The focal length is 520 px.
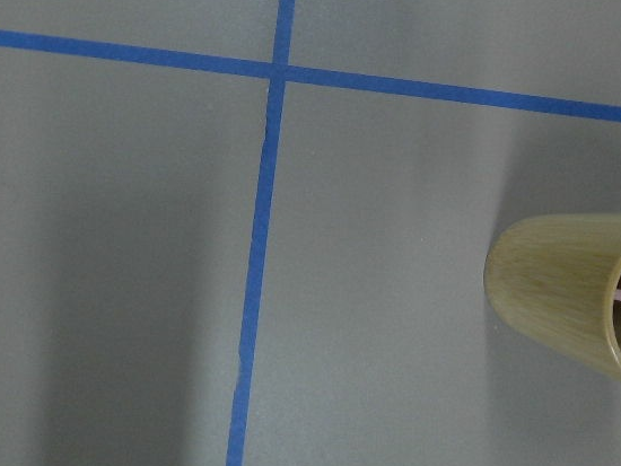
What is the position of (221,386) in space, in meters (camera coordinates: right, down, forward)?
(-0.057, 0.098, 0.338)

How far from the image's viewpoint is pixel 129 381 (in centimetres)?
33.5

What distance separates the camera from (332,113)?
0.334m

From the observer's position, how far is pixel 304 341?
1.113ft

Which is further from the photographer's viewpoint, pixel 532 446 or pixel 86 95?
pixel 532 446

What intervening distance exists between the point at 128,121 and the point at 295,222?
0.123 meters

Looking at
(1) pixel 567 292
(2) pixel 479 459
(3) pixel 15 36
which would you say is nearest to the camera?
(1) pixel 567 292

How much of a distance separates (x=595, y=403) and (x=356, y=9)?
0.998 feet

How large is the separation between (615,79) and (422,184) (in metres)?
0.148

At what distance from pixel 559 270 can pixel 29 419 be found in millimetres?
324

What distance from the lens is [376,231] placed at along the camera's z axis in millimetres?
339

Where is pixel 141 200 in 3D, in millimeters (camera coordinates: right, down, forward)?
(-107, -21, 331)

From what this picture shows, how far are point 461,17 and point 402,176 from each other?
0.111 metres

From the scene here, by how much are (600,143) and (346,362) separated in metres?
0.222

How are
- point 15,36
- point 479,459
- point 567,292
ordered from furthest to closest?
point 479,459
point 15,36
point 567,292

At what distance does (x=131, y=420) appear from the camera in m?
0.336

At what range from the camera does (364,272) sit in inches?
13.36

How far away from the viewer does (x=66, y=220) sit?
329 mm

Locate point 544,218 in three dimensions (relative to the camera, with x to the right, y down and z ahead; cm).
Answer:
(14.6, -0.9, 32.3)

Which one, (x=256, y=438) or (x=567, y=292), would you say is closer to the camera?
(x=567, y=292)

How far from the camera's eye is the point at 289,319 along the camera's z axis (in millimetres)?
338

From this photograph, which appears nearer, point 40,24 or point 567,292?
point 567,292

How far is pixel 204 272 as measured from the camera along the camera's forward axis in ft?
1.097
